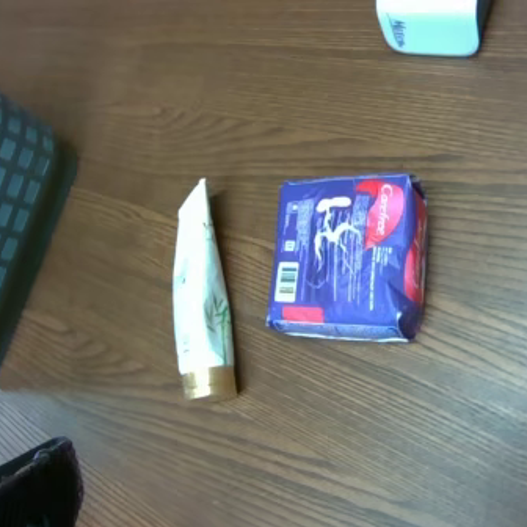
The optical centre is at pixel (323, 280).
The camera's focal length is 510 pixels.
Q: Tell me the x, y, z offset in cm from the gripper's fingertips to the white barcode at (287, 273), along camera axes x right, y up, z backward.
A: (-2.9, 4.0, -32.7)
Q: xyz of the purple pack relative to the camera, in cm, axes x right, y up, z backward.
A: (1.9, -1.0, -39.2)
